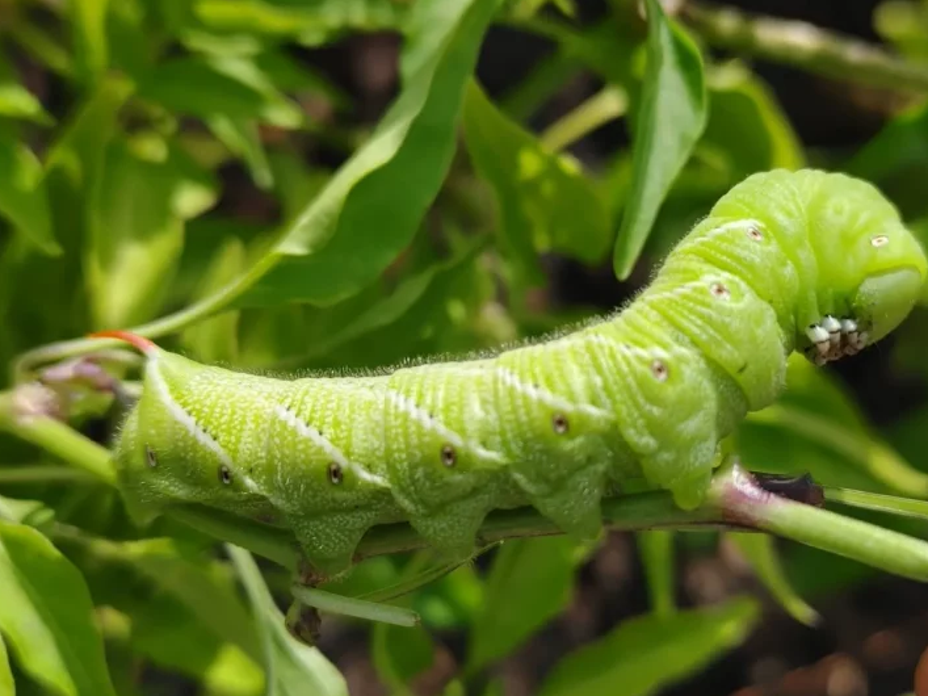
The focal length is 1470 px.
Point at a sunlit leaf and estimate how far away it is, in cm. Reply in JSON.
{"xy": [660, 129], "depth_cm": 13.1}
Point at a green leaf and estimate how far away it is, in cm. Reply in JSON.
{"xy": [402, 134], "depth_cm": 13.2}
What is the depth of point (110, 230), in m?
0.159
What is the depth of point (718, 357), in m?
0.126
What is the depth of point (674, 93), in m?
0.134
